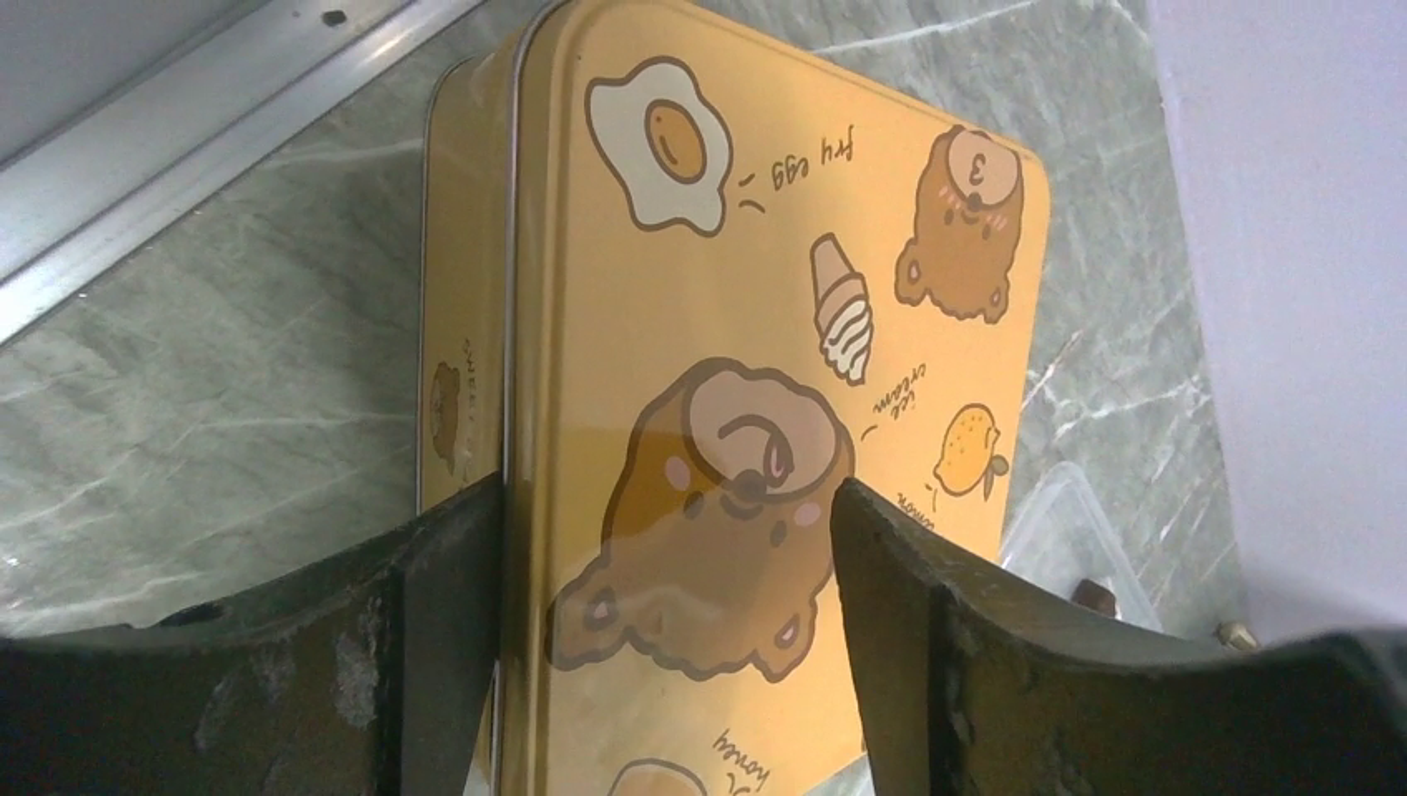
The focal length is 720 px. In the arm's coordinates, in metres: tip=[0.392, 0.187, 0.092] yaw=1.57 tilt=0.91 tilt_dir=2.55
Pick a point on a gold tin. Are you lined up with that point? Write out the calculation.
Gold tin: pixel (749, 236)
Spot straight below the gripper: (672, 486)
Error right in the picture ≈ 0.010 m
Error up in the picture ≈ 0.051 m
Picture right, in the arm's axes = (cos(yaw), sin(yaw)) = (cos(1.57), sin(1.57)) = (0.001, 1.000)
Picture up, in the arm's axes = (-sin(yaw), cos(yaw)) = (-1.000, 0.001)
Move = error right · picture right + error up · picture up = 0.010 · (0.001, 1.000) + 0.051 · (-1.000, 0.001) = (-0.051, 0.010) m
New position = tip + move = (0.392, 0.187) + (-0.051, 0.010) = (0.341, 0.197) m
Distance to move = √((-0.051)² + 0.010²) = 0.052 m
Lined up (within 0.02 m)? 0.052 ≥ 0.02, so no
